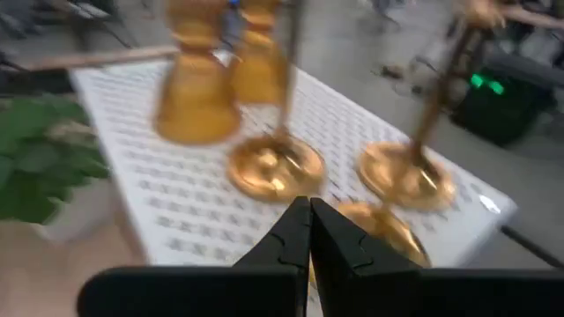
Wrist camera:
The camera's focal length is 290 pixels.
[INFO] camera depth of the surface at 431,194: 185mm
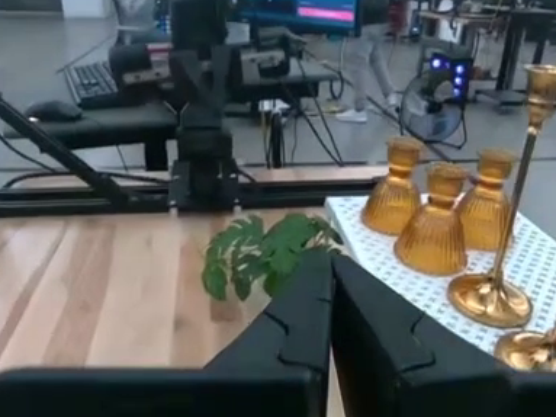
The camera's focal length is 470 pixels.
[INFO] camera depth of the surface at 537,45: 4174mm
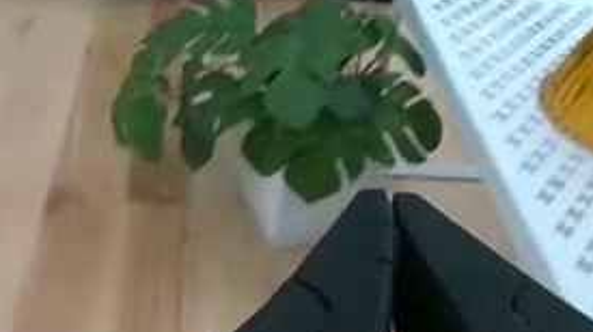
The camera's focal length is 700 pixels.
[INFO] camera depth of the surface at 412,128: 333mm
